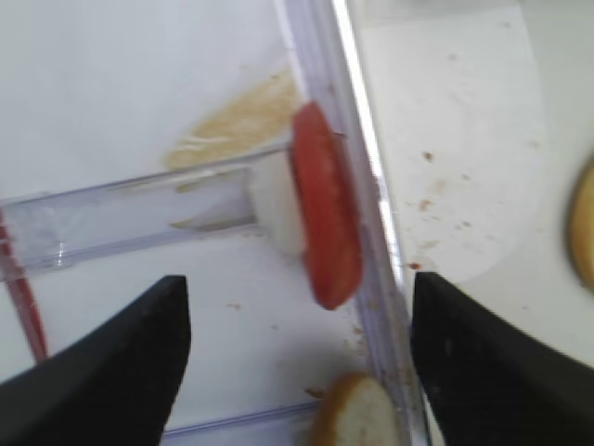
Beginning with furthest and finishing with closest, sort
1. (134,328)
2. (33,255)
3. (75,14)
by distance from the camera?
(33,255) → (75,14) → (134,328)

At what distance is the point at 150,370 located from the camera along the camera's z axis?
9.3 cm

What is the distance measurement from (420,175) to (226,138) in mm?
95

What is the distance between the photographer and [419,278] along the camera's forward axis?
0.114m

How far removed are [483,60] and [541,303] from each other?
0.126 meters

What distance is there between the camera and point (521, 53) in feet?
0.689

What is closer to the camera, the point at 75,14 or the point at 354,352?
the point at 75,14

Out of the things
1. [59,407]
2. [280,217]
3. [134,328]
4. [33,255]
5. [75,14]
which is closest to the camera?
[59,407]

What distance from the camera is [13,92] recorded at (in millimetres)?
209

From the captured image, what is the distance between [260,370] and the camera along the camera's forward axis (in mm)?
242

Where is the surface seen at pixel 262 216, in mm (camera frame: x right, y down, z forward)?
(-14, 6, 180)

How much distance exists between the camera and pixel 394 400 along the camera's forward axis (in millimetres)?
243

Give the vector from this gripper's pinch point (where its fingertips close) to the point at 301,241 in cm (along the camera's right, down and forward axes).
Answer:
(0.0, -1.2, 5.6)

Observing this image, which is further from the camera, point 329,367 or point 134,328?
point 329,367

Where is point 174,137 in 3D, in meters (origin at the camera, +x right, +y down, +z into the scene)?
(-0.059, -0.030, 0.215)

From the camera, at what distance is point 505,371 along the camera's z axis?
2.84 inches

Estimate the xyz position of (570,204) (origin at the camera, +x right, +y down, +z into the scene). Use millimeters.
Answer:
(133, 2, 225)

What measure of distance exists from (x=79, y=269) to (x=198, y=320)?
0.064 metres

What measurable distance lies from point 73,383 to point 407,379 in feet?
0.668

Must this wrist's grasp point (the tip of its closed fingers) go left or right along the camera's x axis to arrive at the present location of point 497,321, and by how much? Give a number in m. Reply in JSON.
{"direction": "right", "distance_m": 0.038}

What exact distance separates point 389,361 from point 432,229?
0.075m

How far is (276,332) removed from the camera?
0.778ft

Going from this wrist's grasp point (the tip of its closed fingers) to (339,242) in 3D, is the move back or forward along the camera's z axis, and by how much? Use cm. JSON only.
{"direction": "forward", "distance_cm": 5.1}

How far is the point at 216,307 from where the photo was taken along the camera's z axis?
0.234m

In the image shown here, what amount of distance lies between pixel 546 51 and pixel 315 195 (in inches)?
5.24

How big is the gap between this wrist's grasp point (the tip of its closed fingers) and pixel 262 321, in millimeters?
121
